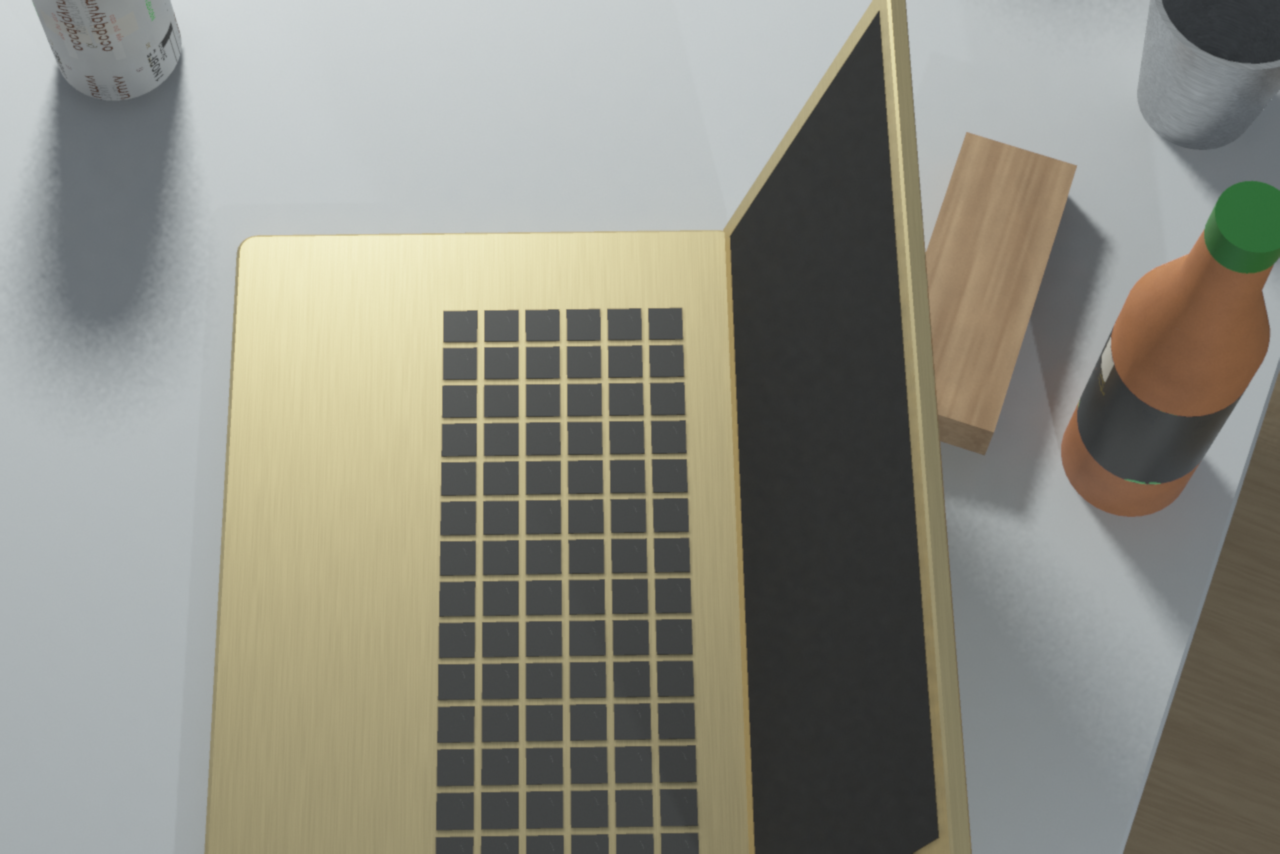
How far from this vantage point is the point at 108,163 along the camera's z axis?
1.120m

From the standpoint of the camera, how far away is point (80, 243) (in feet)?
3.616

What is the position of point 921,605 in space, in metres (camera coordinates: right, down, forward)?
(0.099, 0.063, 0.817)

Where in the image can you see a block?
[988,277]

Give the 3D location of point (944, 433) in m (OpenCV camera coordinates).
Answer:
(0.139, 0.003, 1.059)

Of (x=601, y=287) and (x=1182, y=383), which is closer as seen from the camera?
(x=1182, y=383)

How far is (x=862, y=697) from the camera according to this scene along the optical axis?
86.5 centimetres

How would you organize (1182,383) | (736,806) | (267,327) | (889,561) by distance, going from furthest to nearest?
1. (267,327)
2. (736,806)
3. (1182,383)
4. (889,561)

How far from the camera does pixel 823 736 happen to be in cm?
90.2

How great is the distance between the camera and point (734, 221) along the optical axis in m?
1.082

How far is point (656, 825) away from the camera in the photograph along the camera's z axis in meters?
0.984

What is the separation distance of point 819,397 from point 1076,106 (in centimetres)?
28.4

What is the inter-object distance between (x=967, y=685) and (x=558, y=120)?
13.37 inches

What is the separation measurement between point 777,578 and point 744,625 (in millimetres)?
48

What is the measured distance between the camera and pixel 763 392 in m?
1.014

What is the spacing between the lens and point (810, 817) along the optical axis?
90.8cm

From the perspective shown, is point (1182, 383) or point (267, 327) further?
point (267, 327)

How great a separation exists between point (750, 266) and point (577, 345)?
0.292ft
